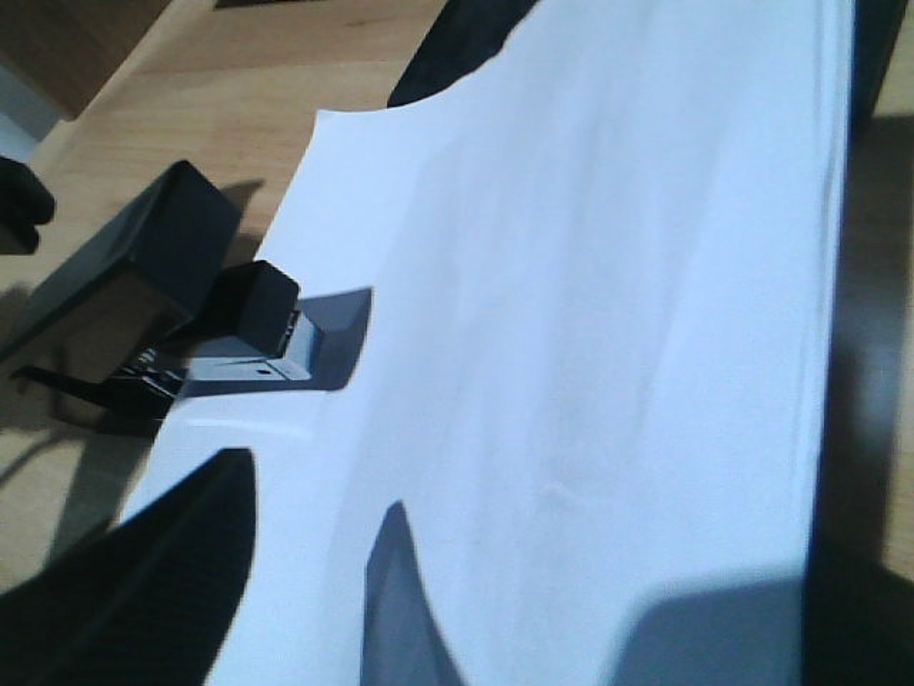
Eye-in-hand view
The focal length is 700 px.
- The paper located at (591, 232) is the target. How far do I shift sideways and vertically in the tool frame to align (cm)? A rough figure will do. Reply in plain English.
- It's 3 cm right and 3 cm up.
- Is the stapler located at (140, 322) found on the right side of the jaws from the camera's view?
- nope
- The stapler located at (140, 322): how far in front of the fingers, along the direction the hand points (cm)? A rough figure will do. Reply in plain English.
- 6 cm more.
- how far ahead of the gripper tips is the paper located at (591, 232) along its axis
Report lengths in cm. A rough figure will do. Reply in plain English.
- The paper located at (591, 232): 6 cm.
